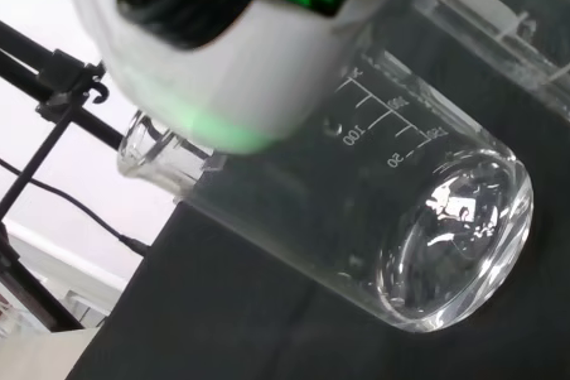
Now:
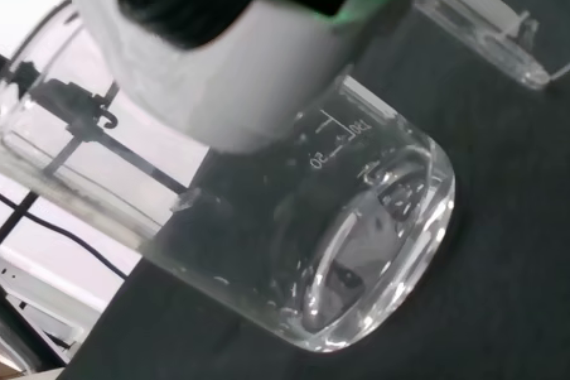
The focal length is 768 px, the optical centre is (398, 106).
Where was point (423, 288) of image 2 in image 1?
[513, 282]
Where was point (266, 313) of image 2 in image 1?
[366, 302]
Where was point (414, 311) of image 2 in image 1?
[509, 302]
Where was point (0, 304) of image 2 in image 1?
[13, 268]
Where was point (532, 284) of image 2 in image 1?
out of view
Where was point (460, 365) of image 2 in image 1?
[568, 354]
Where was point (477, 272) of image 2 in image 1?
[569, 271]
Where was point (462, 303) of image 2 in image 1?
[558, 299]
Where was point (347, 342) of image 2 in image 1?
[442, 327]
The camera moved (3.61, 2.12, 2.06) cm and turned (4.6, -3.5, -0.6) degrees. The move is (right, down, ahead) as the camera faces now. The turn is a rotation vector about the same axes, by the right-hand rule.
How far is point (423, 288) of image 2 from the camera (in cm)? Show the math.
Match in image 1: (513, 282)
Lens distortion: small
Corrected for the turn = (513, 282) rotated by (-4.6, 3.5, 0.6) degrees = (562, 352)
Parallax in x = 562 - 423 = 139 px
Pixels from centre = 562 - 398 = 164 px
Depth = (focal length * move right - pixels from centre * move ahead) / parallax = (768 * 3.61 - 164 * 2.06) / 139 = (2772.48 - 337.84) / 139 = 2434.64 / 139 = 17.5 cm
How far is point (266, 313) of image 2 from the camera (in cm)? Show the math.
Match in image 1: (366, 302)
Lens distortion: small
Corrected for the turn = (366, 302) rotated by (-4.6, 3.5, 0.6) degrees = (410, 369)
Parallax in x = 410 - 266 = 144 px
Pixels from centre = 410 - 398 = 12 px
Depth = (focal length * move right - pixels from centre * move ahead) / parallax = (768 * 3.61 - 12 * 2.06) / 144 = (2772.48 - 24.72) / 144 = 2747.76 / 144 = 19.1 cm
